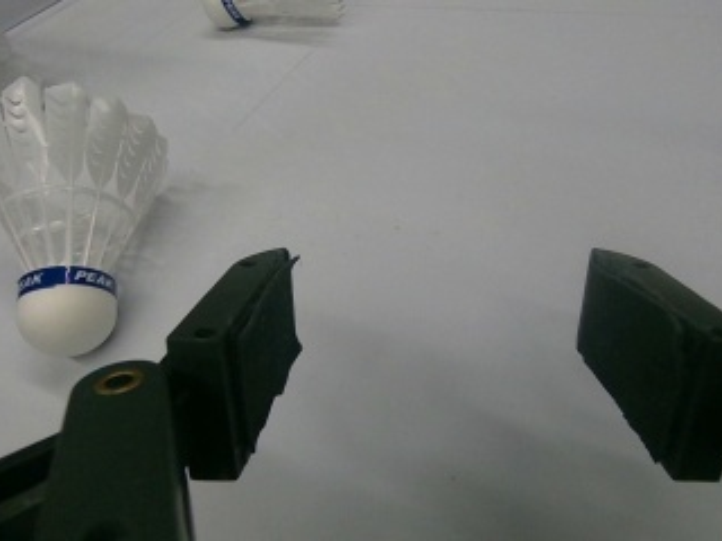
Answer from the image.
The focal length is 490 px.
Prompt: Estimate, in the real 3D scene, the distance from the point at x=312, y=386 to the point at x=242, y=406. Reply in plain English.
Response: Somewhere around 67 mm.

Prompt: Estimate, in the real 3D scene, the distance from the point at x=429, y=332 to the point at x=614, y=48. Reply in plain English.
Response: Somewhere around 179 mm.

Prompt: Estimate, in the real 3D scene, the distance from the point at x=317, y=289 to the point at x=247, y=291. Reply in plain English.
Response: Somewhere around 79 mm.

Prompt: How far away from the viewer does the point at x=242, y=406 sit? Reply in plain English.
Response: The point at x=242, y=406 sits about 73 mm away.

